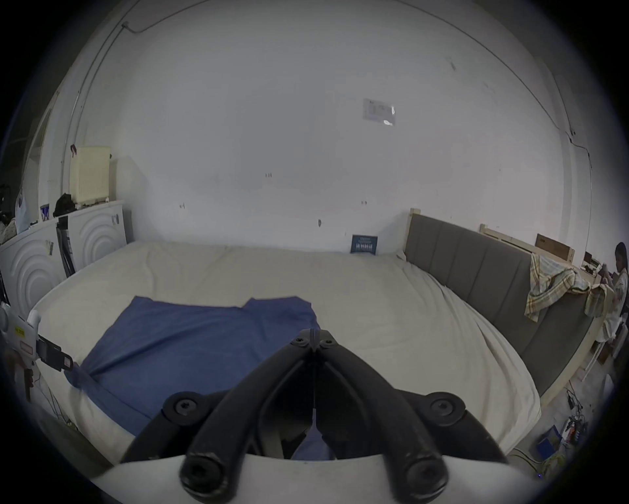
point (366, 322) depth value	0.524 metres.
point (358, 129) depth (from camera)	0.986 metres.
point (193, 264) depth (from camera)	0.790 metres.
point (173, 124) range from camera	0.877 metres.
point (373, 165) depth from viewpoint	1.064 metres.
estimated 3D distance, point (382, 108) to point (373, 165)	0.426 metres.
